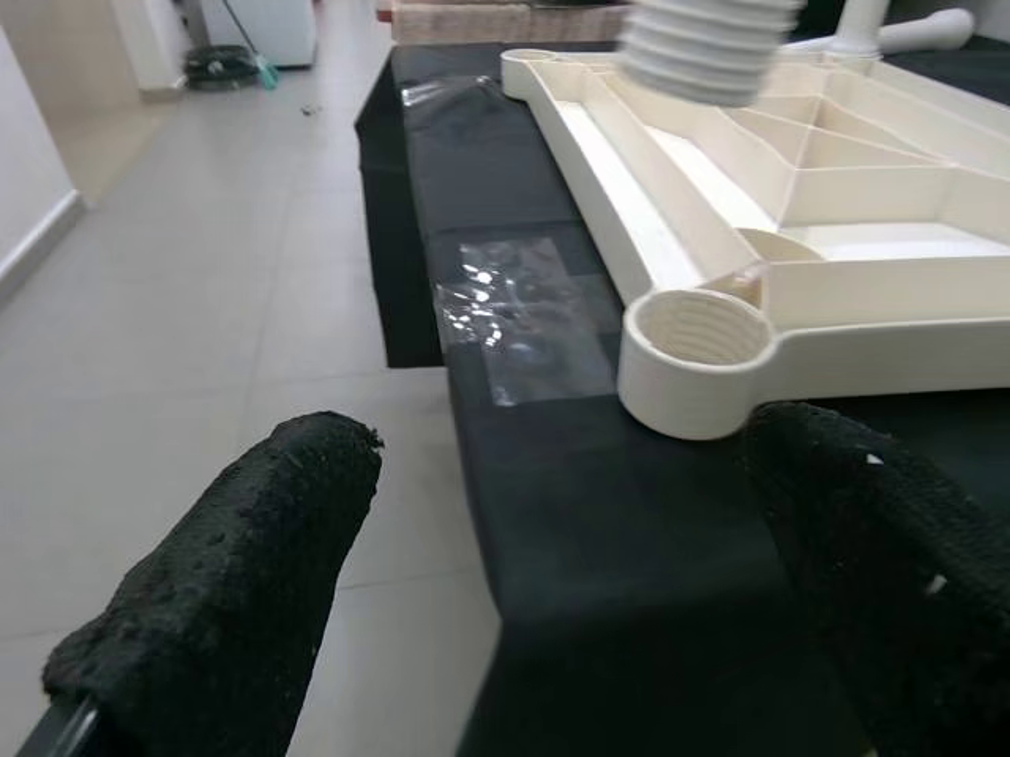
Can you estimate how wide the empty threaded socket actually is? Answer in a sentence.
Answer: For the empty threaded socket, the width is 5.1 cm.
